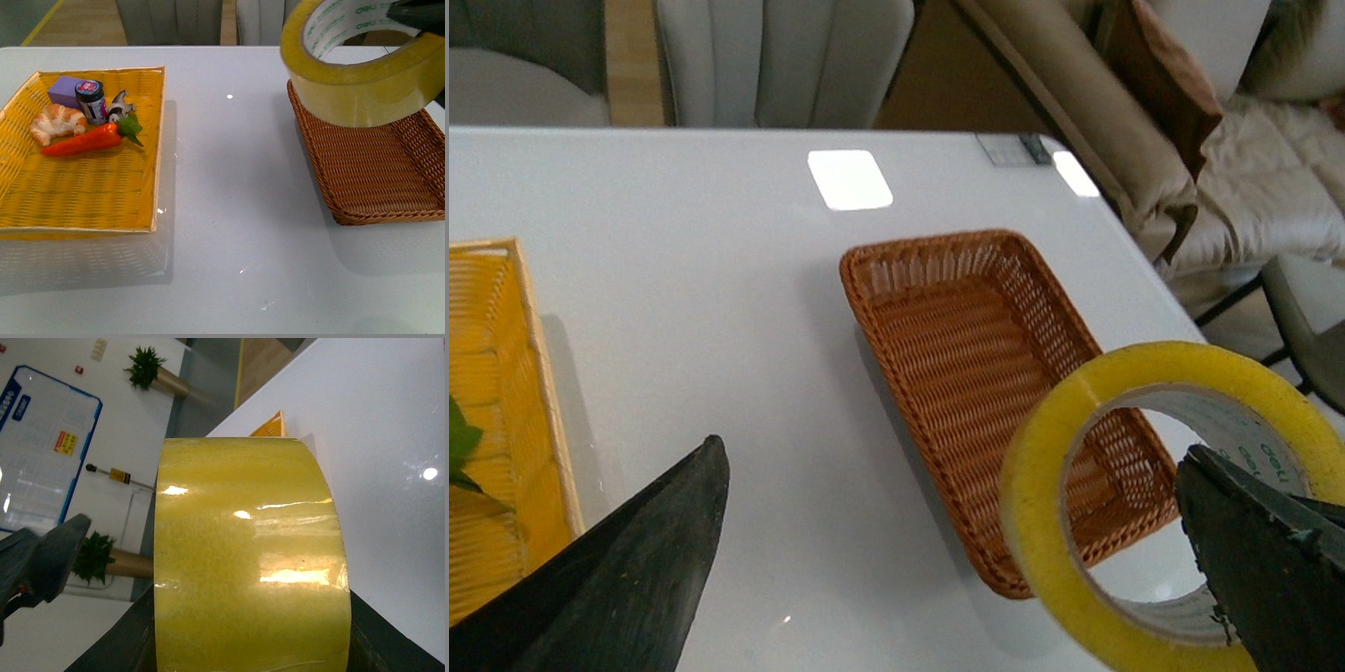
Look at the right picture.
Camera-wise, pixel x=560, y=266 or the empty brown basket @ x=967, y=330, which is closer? pixel x=560, y=266
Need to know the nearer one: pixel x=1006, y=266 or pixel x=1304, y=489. pixel x=1304, y=489
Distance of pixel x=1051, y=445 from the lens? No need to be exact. 18cm
